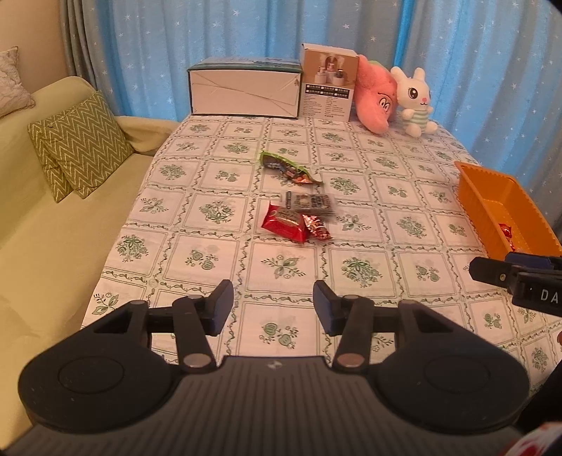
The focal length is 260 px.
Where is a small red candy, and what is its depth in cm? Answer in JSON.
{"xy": [317, 225], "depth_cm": 34.2}
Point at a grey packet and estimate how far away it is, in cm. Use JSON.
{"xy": [311, 202], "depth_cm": 37.0}
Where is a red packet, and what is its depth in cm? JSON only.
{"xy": [284, 221], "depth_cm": 33.0}
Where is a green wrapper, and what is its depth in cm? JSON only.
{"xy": [287, 168], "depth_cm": 42.4}
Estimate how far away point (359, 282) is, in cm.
30.5
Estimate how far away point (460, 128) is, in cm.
77.6
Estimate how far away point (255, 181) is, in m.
0.431
